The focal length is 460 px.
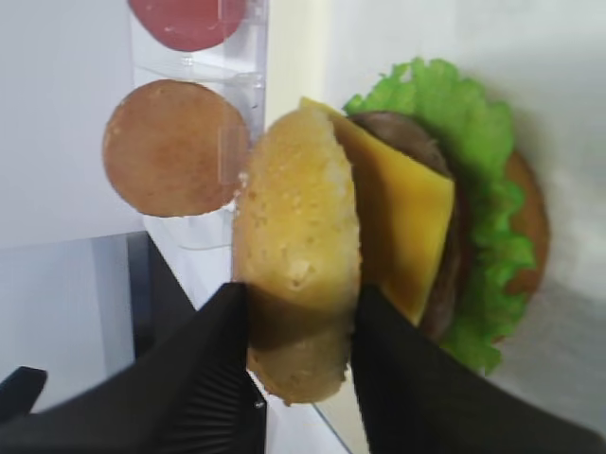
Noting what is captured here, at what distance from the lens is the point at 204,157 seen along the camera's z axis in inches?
12.47

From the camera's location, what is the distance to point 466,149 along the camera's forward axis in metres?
0.143

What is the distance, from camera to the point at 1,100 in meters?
0.638

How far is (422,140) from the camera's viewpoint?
137 mm

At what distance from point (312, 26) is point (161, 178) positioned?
0.467 feet

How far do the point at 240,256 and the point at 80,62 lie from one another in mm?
667

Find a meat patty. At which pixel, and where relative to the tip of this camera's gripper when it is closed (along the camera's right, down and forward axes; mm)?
(406,142), offset (30, -46, 13)

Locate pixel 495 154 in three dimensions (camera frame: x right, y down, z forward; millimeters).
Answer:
(55, -17, 134)

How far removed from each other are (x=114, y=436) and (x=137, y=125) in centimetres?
26.8

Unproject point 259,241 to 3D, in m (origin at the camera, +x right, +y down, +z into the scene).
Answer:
(-0.011, 0.007, 0.112)

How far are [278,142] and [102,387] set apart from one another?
7.2cm

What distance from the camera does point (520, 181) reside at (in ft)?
0.456

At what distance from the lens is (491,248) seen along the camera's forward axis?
137mm

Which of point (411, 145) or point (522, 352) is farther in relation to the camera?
point (522, 352)

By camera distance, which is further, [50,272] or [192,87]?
[50,272]

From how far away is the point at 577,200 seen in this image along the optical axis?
13.6cm

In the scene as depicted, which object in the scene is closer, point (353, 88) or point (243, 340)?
point (243, 340)

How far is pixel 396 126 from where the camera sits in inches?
5.55
